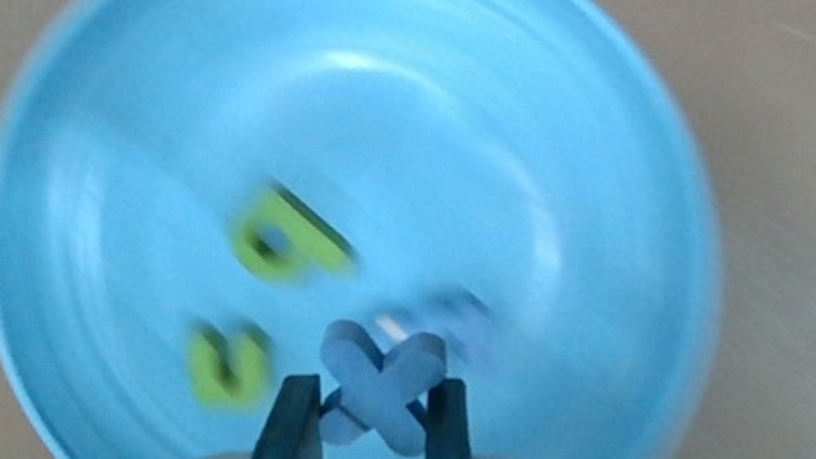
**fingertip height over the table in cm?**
I'd estimate 8.1 centimetres.

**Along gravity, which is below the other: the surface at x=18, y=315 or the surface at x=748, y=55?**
It's the surface at x=748, y=55.

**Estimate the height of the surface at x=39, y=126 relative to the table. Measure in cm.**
Its height is 2.1 centimetres.

